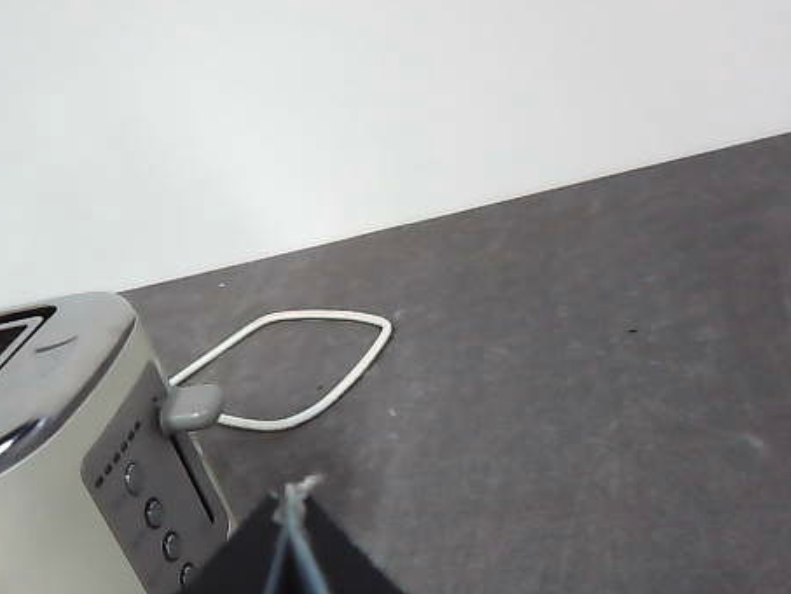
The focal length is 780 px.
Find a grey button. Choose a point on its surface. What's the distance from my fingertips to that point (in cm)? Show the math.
Where the fingertips would meet: at (301, 509), depth ≈ 13.4 cm
Grey button: at (187, 406), depth ≈ 36.8 cm
Ahead = object depth - fingertip depth = 36.8 - 13.4 = 23.4 cm
Right of the fingertips ≈ -5.3 cm
Down from the fingertips ≈ -0.3 cm
Straight-line distance = sqrt(ahead^2 + right^2 + down^2) = sqrt(23.4^2 + (-5.3)^2 + (-0.3)^2) = 24.0 cm
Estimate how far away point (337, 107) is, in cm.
76.1
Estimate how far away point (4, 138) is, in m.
0.829
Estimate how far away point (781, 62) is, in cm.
67.8
